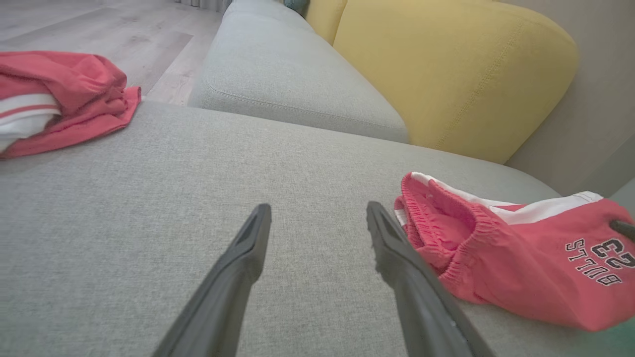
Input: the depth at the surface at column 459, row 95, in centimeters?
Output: 59.3 cm
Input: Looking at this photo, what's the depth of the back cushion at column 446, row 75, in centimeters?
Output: 62.4 cm
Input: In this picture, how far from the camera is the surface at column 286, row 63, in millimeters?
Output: 656 mm
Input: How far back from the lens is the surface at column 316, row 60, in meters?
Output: 0.783 m
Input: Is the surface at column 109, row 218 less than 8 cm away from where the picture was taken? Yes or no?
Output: No
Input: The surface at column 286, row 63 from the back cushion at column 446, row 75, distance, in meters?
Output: 0.425 m
